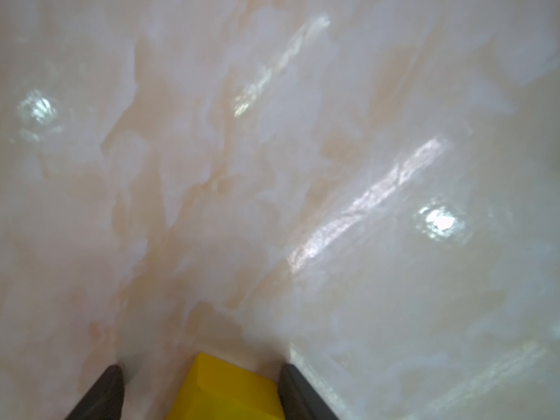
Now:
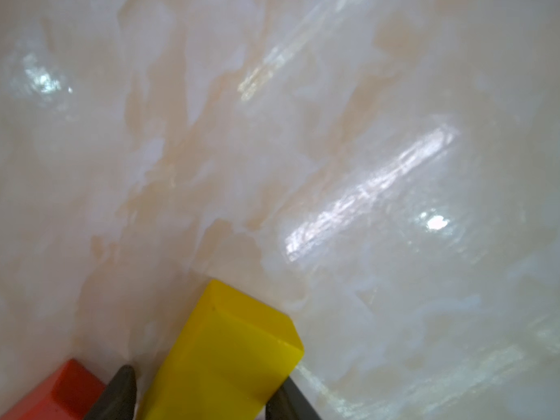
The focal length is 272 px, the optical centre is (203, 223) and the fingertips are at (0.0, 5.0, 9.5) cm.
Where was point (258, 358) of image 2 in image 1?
out of view
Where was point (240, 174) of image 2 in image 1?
[216, 263]
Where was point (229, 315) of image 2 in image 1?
[214, 394]
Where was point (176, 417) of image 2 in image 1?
out of view
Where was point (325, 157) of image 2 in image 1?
[291, 245]
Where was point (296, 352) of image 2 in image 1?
out of view
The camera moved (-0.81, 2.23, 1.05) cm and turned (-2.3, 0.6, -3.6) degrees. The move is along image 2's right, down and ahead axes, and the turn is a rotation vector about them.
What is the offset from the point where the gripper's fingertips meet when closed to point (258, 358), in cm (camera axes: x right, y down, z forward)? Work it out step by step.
Same point in image 1: out of view, so can't triangulate
Depth ~ 7.9 cm
Right of the camera ~ 1.6 cm
Down from the camera ~ 3.7 cm
From the fingertips = (right, down, depth) - fingertips = (1.6, 3.7, 7.9) - (0.0, 5.0, 9.5) = (1.6, -1.3, -1.6) cm
Is that point where the fingertips would close? no
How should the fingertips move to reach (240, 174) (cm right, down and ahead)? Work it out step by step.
Same point in image 1: (216, 263)
Lens distortion: small, but non-square pixels can throw off triangulation
Depth ~ 7.9 cm
Right of the camera = (x - centre x) * depth / focal length = (240 - 203) * 7.9 / 272 = 1.1 cm
Down from the camera = (y - centre y) * depth / focal length = (174 - 223) * 7.9 / 272 = -1.4 cm
From the fingertips = (right, down, depth) - fingertips = (1.1, -1.4, 7.9) - (0.0, 5.0, 9.5) = (1.1, -6.4, -1.6) cm
Is that point where the fingertips would close? no
